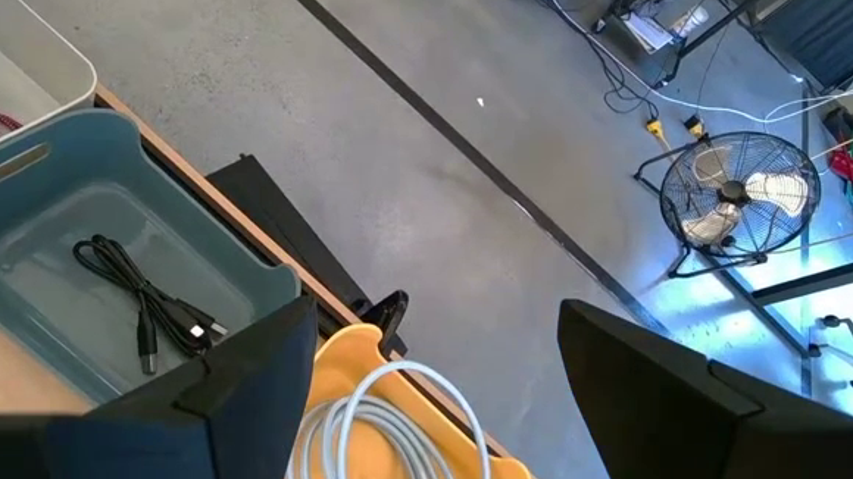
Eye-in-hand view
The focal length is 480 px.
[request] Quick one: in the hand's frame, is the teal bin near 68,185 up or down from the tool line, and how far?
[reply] Down by 3.3 centimetres.
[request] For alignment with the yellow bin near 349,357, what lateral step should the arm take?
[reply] Left by 5.1 centimetres.
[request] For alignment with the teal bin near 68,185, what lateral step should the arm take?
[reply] Left by 25.9 centimetres.
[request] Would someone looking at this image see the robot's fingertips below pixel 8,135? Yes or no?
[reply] Yes.
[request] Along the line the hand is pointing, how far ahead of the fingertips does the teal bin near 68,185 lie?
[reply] 25.1 centimetres.
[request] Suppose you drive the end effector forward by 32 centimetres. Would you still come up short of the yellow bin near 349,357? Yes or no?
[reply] No.
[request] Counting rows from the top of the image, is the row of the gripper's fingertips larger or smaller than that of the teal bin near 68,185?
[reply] Larger.
